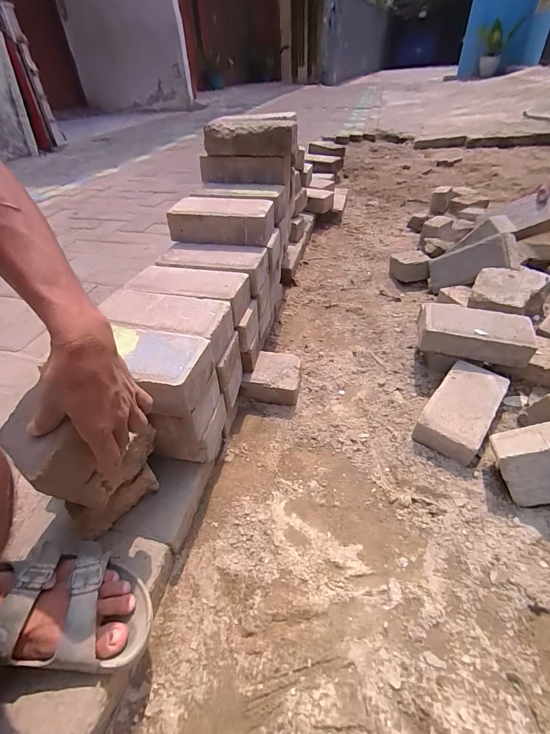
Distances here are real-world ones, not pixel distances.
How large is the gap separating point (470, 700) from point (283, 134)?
37.65 inches

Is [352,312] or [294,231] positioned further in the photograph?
[294,231]

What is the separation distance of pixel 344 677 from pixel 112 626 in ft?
0.886

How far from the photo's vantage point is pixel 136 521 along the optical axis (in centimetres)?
48.8

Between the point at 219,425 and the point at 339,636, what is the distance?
1.097ft

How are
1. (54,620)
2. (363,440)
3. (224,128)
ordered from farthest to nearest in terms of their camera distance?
(224,128), (363,440), (54,620)

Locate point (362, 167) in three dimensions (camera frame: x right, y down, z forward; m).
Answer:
(0.500, -1.138, 2.004)

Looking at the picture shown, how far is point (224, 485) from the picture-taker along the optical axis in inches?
23.33

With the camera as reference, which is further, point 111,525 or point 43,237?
point 111,525

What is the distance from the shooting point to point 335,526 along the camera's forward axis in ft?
1.791

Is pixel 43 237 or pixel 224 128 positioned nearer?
pixel 43 237

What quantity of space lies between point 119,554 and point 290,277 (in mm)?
846

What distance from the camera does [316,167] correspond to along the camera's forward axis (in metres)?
1.452

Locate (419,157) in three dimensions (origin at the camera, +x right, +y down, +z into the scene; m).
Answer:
(0.792, -1.148, 1.923)

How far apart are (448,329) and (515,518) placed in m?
0.349

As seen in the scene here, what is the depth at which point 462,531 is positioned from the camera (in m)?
0.533

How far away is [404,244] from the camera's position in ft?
4.147

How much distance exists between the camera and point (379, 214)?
1.478 metres

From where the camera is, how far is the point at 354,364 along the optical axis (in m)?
0.819

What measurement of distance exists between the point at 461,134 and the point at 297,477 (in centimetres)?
253.5

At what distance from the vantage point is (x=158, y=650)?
0.426 meters

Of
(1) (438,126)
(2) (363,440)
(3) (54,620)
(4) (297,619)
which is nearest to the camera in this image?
(3) (54,620)

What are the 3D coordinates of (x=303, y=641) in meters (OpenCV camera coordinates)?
(0.036, 0.340, 0.435)
